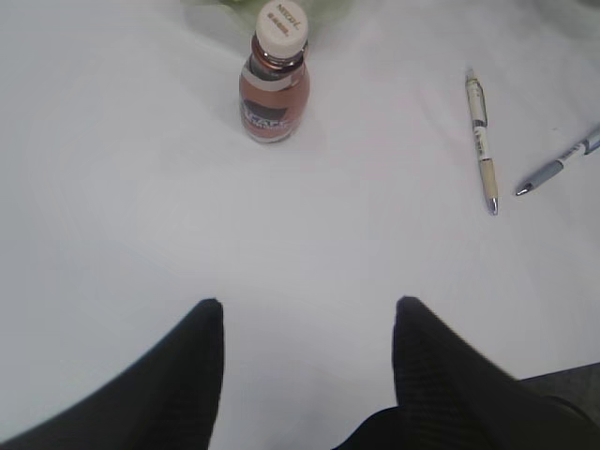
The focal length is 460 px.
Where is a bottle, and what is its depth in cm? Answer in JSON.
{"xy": [274, 79], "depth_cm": 32.4}
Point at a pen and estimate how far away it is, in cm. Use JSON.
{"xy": [475, 97], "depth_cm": 46.9}
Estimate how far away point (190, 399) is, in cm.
9.0
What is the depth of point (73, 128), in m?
0.424
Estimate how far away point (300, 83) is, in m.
0.342
